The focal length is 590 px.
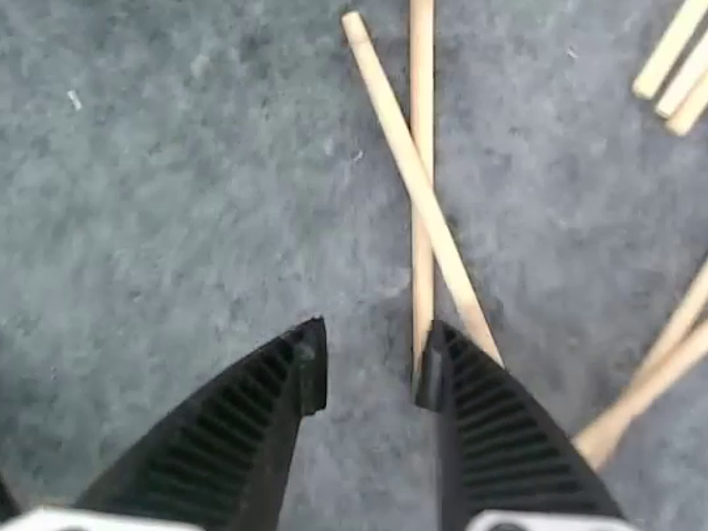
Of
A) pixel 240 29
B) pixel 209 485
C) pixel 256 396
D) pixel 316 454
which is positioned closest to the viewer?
pixel 209 485

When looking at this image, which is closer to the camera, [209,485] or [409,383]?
[209,485]

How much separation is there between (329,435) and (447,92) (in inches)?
3.97

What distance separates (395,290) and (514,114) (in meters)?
0.06

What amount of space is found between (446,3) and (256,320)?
95 millimetres

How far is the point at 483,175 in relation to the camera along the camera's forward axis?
0.15 meters

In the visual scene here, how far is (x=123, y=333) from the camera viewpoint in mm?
160

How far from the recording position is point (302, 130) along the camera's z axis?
14.9 centimetres

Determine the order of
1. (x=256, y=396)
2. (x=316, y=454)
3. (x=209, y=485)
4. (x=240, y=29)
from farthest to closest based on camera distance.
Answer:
(x=316, y=454), (x=240, y=29), (x=256, y=396), (x=209, y=485)

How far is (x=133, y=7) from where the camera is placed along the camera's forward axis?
0.454ft

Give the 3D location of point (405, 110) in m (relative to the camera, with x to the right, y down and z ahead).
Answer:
(0.013, -0.039, 0.149)

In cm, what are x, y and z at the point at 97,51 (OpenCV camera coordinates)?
(-6.1, -5.1, 14.1)

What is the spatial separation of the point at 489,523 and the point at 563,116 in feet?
0.37

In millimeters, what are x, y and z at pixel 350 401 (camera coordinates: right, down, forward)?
(-1, 39, 170)

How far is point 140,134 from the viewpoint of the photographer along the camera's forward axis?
0.15m

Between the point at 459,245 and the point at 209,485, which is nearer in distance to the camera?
the point at 209,485

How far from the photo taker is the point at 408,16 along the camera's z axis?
0.14m

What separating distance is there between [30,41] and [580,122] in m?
0.14

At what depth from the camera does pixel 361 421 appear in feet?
0.56

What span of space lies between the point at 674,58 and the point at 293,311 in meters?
0.12

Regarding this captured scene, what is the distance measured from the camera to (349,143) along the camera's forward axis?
151 mm

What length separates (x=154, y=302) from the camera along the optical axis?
158 millimetres
